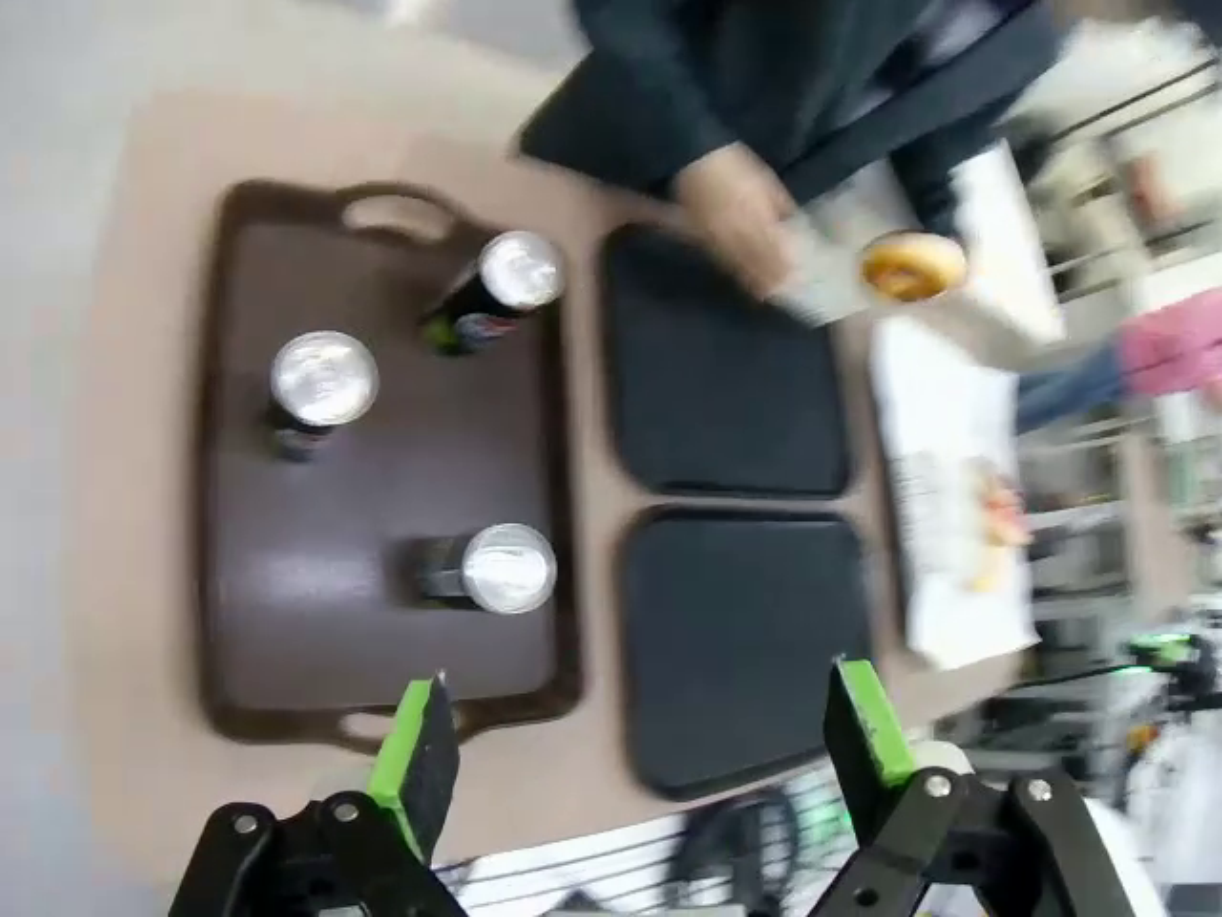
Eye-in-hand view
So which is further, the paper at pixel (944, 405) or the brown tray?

the paper

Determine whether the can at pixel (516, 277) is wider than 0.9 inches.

yes

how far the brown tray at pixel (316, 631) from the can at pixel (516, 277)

10.6 inches

